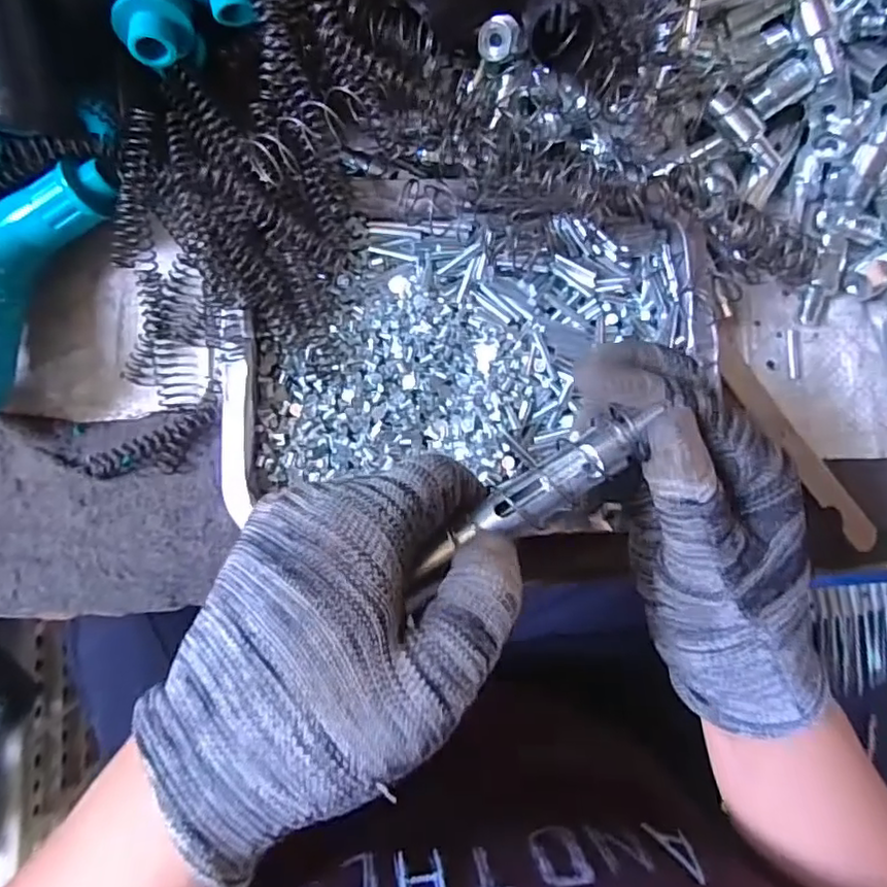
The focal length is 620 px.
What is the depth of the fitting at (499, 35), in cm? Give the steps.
Edge pixels: (499, 14), (499, 63)
Real size ~ 2.6 cm
Size in pixels = 63 - 14 = 49 px
Depth = focal length * real size / size in pixels = 620 * 2.6 / 49 = 32.9 cm
